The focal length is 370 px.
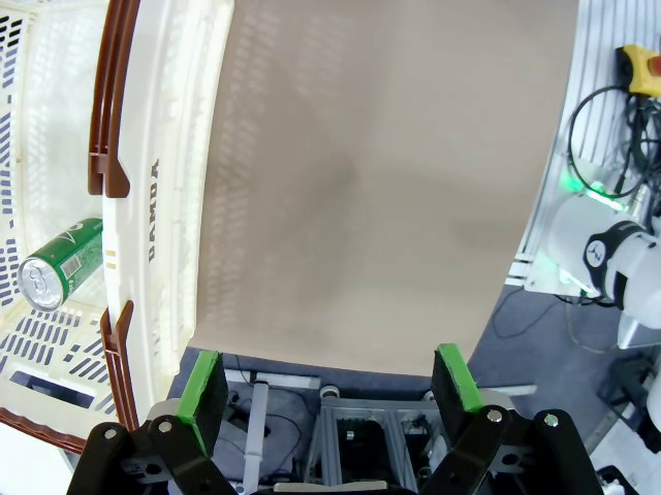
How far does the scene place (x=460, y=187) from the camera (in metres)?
0.371

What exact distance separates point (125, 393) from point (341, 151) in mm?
278

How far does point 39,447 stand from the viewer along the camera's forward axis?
0.544m

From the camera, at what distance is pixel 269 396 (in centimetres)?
156.3

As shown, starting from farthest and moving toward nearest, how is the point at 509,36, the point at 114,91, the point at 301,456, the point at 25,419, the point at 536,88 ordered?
the point at 301,456, the point at 536,88, the point at 509,36, the point at 25,419, the point at 114,91

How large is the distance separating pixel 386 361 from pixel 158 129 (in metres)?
0.377

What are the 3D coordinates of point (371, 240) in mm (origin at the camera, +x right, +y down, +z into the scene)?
(45, -14, 390)

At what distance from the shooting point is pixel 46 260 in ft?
0.808

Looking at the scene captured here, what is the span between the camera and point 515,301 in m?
1.503

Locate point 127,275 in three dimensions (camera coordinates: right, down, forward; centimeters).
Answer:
(-11.4, 1.2, 19.2)

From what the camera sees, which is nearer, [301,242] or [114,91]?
[114,91]

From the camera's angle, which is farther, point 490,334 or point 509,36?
point 490,334

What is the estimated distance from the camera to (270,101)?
0.328 meters

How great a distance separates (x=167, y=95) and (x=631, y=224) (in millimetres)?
573

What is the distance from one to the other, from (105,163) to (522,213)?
402 millimetres

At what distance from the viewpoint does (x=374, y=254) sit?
15.62 inches

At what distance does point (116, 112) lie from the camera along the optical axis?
5.54 inches
